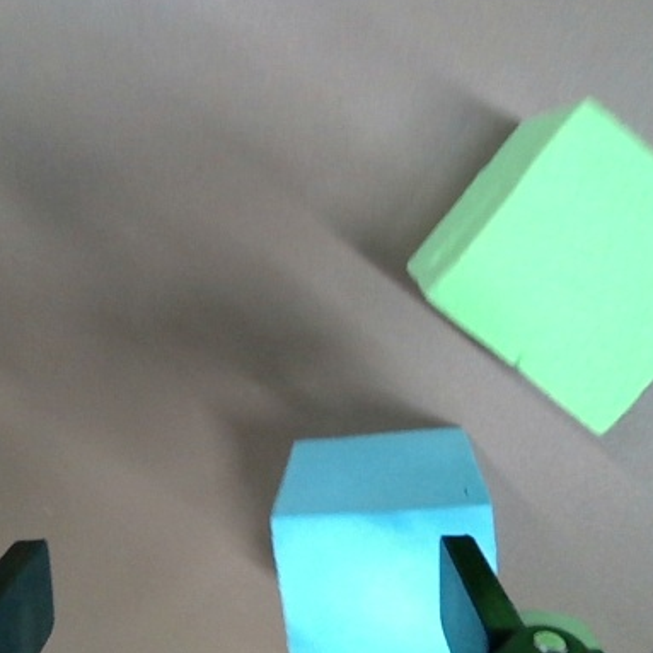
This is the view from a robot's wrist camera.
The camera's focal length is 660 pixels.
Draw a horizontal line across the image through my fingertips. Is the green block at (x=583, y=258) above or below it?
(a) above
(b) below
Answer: a
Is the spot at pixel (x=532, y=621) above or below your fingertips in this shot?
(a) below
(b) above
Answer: a
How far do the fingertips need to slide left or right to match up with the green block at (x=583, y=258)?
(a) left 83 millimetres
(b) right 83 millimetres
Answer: b
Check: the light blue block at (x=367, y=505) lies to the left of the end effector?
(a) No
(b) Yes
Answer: a
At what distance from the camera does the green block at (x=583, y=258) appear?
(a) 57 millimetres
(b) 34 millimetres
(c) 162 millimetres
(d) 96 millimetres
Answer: c
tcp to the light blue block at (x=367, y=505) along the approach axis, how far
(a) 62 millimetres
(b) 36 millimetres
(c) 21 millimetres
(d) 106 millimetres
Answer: c
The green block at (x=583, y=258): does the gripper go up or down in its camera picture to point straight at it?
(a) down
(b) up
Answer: b
